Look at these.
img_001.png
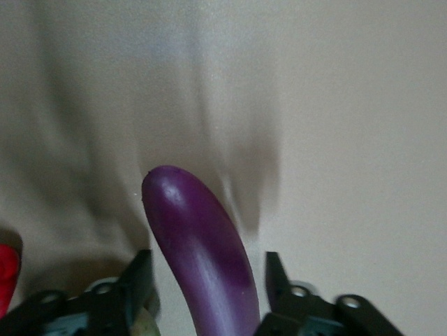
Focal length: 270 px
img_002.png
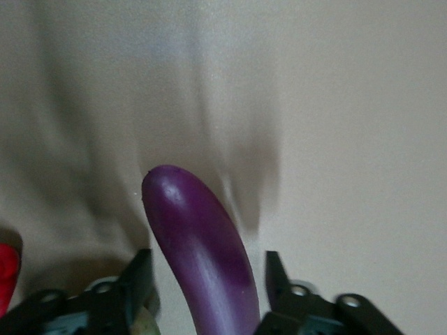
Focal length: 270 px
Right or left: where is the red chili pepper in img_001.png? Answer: left
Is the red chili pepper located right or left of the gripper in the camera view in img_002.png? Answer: left
